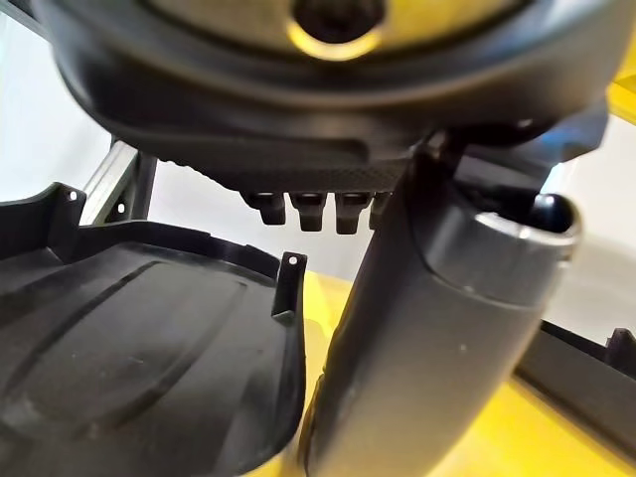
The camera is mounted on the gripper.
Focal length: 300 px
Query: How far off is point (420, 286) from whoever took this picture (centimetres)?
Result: ~6.6 cm
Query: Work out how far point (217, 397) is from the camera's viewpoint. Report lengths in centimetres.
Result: ~14.0 cm
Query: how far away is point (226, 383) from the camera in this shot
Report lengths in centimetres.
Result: ~14.7 cm
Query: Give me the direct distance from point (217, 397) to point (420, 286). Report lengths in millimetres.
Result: ~119 mm
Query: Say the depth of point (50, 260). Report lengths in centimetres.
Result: ~18.7 cm
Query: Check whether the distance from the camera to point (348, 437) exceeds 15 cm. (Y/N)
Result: N
